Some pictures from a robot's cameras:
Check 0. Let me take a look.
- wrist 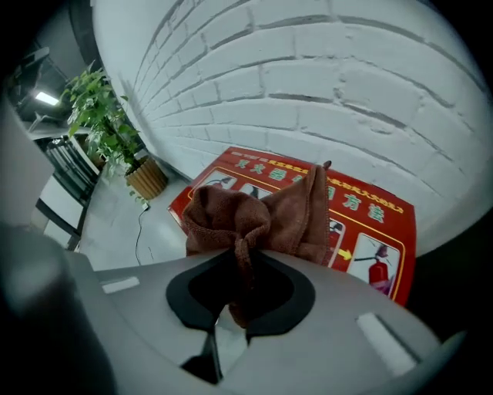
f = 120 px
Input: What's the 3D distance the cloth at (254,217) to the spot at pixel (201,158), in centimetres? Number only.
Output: 50.2
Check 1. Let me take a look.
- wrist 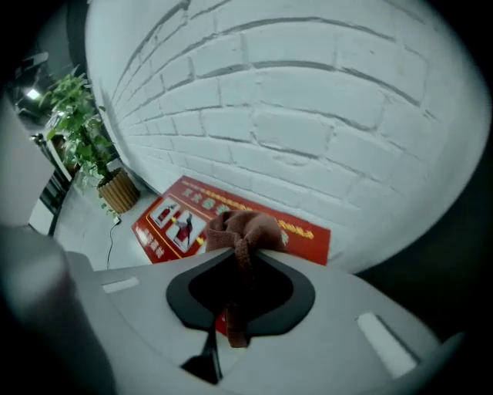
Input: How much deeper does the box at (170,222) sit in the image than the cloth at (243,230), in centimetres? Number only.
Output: 7.7
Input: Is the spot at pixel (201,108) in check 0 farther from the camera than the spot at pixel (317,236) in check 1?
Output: Yes
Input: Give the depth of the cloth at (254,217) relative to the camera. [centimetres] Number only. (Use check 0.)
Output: 11.1
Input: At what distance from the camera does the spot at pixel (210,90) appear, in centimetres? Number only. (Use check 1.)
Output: 15.6
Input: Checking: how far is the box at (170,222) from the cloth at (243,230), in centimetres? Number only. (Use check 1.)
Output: 15.7
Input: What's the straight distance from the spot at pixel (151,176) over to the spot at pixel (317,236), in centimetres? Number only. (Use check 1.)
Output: 100.6
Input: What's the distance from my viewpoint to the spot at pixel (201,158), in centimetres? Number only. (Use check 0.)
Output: 51.8
